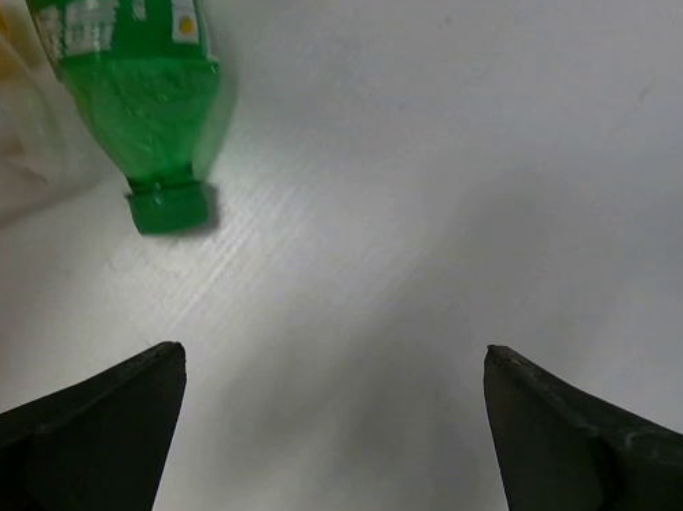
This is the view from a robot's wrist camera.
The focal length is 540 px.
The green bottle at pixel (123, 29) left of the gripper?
Yes.
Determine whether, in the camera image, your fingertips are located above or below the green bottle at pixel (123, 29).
Below.
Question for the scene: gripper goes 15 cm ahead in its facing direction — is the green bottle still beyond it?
No.
